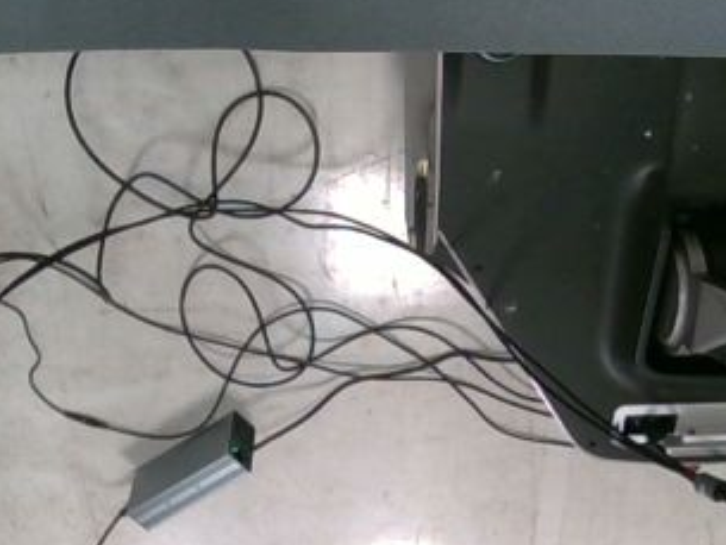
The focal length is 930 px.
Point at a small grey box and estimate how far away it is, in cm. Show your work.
Pixel: (189, 477)
Edges: (125, 508), (254, 432)
Apparent size = √((254 − 125)² + (508 − 432)²) = 150 px
True size ≈ 23.1 cm
Depth = focal length × true size ÷ apparent size = 930 × 23.1 ÷ 150 = 143.2 cm
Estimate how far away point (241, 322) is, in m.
1.327
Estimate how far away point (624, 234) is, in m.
0.906
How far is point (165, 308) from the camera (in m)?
1.306
